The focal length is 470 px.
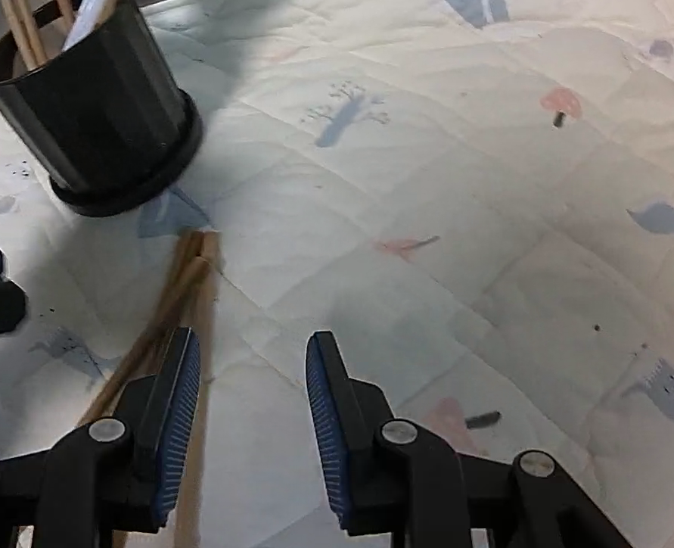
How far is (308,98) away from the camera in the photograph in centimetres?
28.4

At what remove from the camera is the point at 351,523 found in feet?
0.24

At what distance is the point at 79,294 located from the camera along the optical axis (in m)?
0.23

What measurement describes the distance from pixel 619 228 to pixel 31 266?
0.34m

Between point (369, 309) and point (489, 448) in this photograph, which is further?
point (369, 309)

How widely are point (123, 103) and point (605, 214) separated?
0.856ft

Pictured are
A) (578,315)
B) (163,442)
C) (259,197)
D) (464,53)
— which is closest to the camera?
(163,442)

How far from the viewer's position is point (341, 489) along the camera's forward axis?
7.9cm

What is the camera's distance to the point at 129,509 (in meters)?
0.06

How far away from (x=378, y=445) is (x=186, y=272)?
0.555ft

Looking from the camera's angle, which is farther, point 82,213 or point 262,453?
point 82,213

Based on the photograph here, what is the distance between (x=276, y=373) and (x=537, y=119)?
204 millimetres

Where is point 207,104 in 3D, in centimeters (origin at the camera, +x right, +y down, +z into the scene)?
(-8.7, -11.7, 29.6)

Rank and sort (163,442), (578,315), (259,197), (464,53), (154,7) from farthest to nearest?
1. (154,7)
2. (464,53)
3. (259,197)
4. (578,315)
5. (163,442)

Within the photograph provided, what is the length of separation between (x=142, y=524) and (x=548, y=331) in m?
0.18

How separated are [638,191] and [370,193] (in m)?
0.15

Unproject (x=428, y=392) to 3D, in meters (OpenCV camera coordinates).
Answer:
(0.039, 0.050, 0.189)

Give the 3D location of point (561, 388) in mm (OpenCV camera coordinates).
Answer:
(97, 50, 178)

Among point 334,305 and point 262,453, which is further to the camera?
point 334,305

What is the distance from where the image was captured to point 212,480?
17.9 cm

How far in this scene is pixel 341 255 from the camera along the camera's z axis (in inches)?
8.94

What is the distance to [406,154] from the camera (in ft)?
0.82

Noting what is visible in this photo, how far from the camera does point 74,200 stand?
25.4cm
